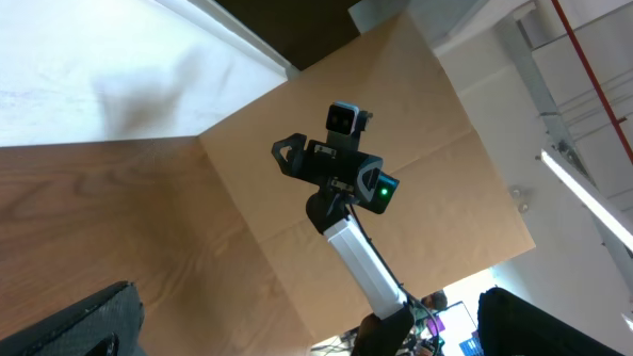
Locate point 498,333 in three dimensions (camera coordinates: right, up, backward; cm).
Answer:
(4.5, -3.9, -8.6)

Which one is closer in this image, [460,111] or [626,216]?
[460,111]

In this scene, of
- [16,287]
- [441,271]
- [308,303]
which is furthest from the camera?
[308,303]

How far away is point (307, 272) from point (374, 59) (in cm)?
70.7

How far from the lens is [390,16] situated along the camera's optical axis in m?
1.002

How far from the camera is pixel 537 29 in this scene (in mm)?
2868

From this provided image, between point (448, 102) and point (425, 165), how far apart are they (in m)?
0.193

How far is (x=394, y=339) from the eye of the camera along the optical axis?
1.984 feet

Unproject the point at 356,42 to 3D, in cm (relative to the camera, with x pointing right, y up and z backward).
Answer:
(11.7, 40.1, -102.5)

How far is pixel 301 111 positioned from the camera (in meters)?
1.075

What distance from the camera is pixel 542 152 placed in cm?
318.2

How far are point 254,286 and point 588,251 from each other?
3.739 m

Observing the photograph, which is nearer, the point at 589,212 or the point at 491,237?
the point at 491,237

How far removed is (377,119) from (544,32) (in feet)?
8.615

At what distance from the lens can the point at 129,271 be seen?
2.040ft

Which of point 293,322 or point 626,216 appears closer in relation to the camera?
point 293,322

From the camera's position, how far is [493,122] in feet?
10.933

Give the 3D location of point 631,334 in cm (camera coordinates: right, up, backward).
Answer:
(312.8, -155.3, -344.6)

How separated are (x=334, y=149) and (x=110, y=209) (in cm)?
44.8

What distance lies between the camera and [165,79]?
618 millimetres

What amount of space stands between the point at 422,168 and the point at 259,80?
1.782ft

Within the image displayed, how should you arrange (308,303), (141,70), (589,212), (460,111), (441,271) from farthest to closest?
(589,212) → (308,303) → (441,271) → (460,111) → (141,70)

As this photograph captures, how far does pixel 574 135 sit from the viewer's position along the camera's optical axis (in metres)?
2.790
